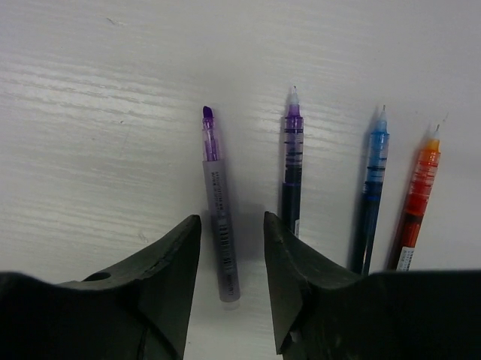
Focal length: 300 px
Q1. What distance is the orange pen at 428,159 from the camera at? Use millimetres.
A1. 150 millimeters

Q2. how long the purple pen at 214,168 in real life
Use millimetres.
A2. 102 millimeters

Q3. Quick check: width of the purple pen at 214,168? Use millimetres.
A3. 10 millimeters

